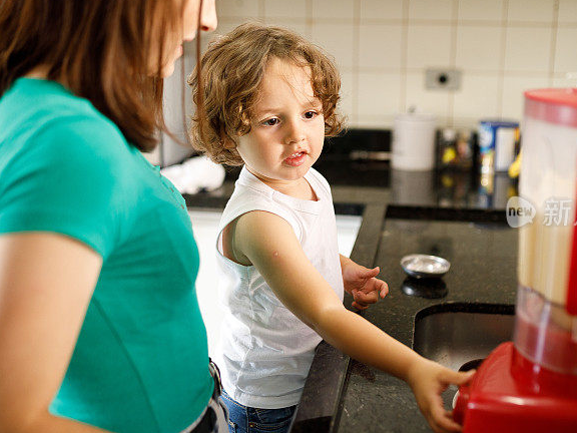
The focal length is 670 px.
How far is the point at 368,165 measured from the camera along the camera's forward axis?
93.9 inches

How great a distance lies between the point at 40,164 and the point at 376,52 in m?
2.01

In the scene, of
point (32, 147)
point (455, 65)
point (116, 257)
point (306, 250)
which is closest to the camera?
point (32, 147)

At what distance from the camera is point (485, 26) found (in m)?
2.23

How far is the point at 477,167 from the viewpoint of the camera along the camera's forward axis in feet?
7.50

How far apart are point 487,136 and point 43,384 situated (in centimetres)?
193

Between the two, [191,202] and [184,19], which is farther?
[191,202]

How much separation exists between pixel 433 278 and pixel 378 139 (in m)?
1.26

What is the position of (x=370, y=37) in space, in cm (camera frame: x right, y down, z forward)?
(29, -63, 233)

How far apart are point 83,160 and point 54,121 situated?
4cm

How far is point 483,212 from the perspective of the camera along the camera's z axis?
179 centimetres

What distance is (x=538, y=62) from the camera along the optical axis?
7.31 ft

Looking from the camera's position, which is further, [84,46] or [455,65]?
[455,65]

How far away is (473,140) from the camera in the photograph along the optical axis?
7.57 feet

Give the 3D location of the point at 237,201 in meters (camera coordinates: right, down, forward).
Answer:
(-0.07, -0.02, 0.92)

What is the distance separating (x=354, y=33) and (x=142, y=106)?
6.10 ft

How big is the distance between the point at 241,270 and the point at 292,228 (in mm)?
108

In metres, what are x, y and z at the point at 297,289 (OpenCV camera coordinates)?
(0.01, 0.08, 0.77)

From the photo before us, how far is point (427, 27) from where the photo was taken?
7.47ft

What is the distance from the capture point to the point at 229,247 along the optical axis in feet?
3.09

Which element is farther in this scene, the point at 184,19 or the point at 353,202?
the point at 353,202

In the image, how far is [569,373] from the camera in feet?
1.77

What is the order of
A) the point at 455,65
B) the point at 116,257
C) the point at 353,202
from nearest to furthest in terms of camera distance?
the point at 116,257 → the point at 353,202 → the point at 455,65
